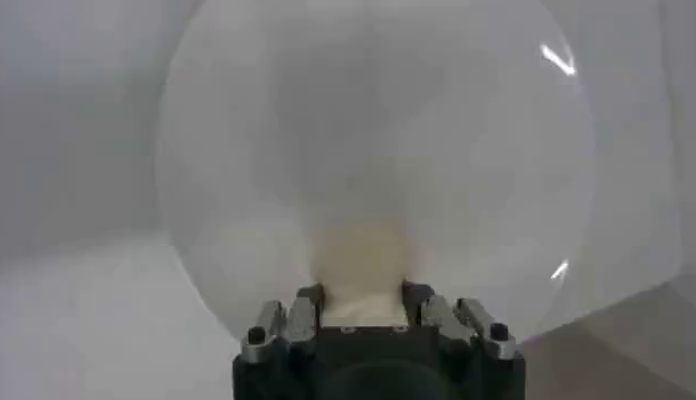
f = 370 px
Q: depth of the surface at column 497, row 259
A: 29 cm
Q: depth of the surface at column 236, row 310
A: 24 cm
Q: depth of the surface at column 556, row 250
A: 30 cm
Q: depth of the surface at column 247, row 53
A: 23 cm
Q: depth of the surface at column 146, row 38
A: 22 cm
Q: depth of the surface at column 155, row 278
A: 23 cm
